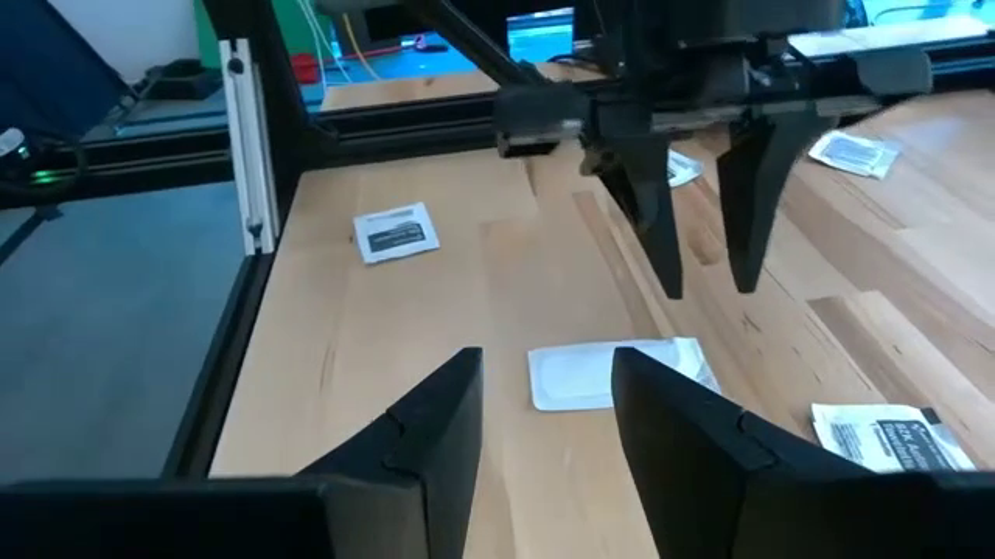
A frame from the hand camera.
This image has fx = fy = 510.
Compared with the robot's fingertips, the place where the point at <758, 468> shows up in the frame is lower.
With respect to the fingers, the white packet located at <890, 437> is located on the right.
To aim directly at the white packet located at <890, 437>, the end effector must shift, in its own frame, down.
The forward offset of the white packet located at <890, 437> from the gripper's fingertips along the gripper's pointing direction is 8 cm.
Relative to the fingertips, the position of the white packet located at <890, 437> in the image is lower.
